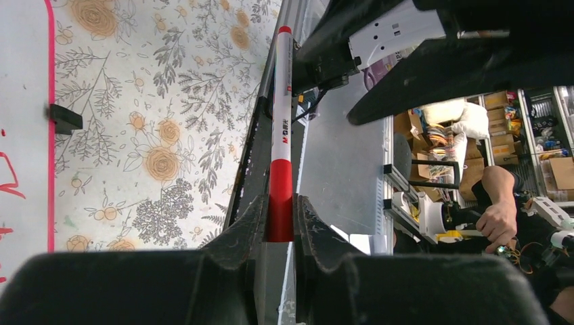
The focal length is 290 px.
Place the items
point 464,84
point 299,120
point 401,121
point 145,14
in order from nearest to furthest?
1. point 464,84
2. point 145,14
3. point 299,120
4. point 401,121

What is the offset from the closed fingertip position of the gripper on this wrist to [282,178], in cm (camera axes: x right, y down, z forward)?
(-0.1, -1.2, -0.7)

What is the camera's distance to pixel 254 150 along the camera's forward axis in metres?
0.462

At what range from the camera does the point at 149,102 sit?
342 mm

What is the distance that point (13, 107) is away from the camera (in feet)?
0.667

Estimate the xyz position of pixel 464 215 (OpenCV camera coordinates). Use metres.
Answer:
(0.606, 0.172, 0.992)

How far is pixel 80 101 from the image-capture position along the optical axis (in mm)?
285

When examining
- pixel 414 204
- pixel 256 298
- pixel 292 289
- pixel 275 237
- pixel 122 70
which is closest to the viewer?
pixel 256 298

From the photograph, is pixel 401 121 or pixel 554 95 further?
pixel 554 95

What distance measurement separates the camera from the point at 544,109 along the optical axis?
343.6cm

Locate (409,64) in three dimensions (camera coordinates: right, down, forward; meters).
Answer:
(0.074, -0.062, 0.177)

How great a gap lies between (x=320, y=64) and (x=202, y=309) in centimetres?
47.5

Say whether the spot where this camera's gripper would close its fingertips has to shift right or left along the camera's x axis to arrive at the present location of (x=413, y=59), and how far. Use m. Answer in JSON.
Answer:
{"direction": "right", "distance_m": 0.079}

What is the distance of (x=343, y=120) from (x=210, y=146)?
40.8 centimetres

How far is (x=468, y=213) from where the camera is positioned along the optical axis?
987 mm

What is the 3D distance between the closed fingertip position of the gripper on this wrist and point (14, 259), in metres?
0.193

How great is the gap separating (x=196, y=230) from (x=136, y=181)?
94 millimetres

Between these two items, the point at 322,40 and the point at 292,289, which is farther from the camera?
the point at 292,289

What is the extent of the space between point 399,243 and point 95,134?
2.847 feet

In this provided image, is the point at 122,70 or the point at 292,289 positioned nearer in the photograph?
the point at 122,70

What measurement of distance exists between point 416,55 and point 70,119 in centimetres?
27.7

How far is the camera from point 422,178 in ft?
9.538

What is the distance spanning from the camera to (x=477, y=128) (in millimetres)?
3386

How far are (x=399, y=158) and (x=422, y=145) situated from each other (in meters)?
1.856

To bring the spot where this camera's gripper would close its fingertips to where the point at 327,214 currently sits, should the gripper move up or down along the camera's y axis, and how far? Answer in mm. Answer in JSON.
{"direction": "down", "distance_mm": 82}

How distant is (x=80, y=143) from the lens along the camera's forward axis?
0.918ft

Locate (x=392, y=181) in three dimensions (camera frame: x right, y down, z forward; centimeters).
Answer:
(32.0, 4.8, 89.6)
